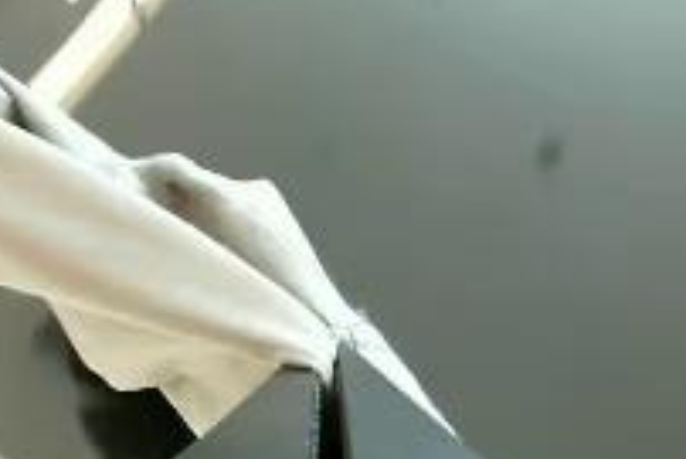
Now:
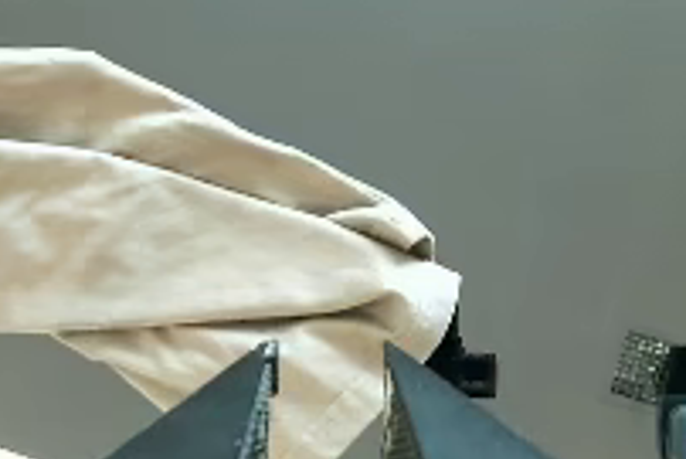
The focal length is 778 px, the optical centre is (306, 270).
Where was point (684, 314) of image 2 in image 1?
out of view
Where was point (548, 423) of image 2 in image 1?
out of view
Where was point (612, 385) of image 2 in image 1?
out of view
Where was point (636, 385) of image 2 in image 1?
out of view
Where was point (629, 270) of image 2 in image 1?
out of view
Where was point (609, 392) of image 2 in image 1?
out of view
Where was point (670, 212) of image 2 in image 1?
out of view
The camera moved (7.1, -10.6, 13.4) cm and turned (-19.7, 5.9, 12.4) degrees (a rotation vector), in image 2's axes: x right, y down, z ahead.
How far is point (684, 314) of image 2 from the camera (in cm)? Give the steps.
Same point in image 1: out of view, so can't triangulate
Depth by eye ≈ 42.2 cm
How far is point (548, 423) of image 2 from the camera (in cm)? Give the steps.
Same point in image 1: out of view, so can't triangulate
Depth by eye ≈ 42.9 cm
